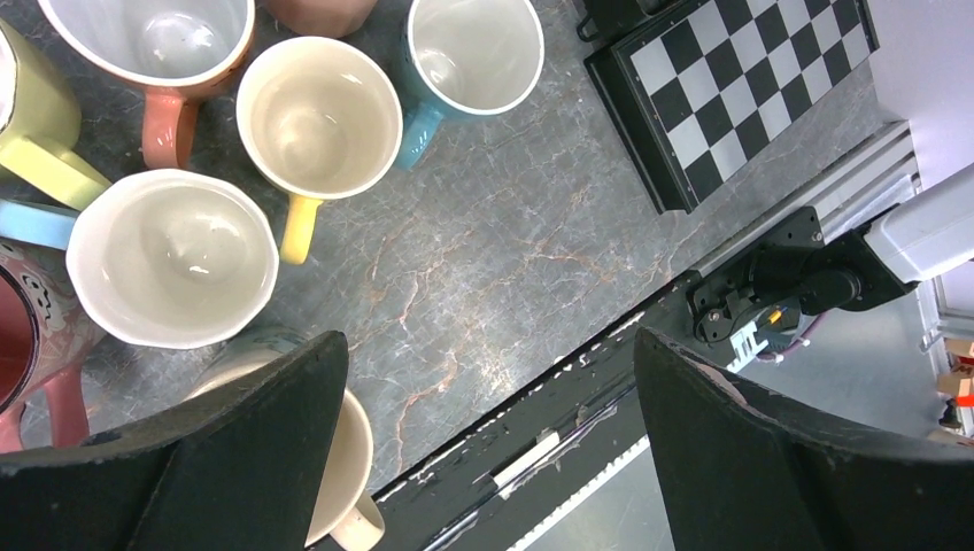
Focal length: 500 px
If the blue mug at <38, 224> were exchanged with the tall cream mug at <319, 115>, would the blue mug at <38, 224> have to travel leftward in the camera's view? No
To place a cup beside the pink mug at <48, 332> on the side away from the tall cream mug at <319, 115>, should it go left or right of the pink mug at <48, 332> in the image? Left
Suppose the photo fades out column by column, beginning on the left. Is the orange mug at <170, 45> gone before the middle of the picture? Yes
Taking the top-left corner as the origin, which would have the minimum y pixel coordinate, the blue mug at <38, 224> or the orange mug at <170, 45>? The orange mug
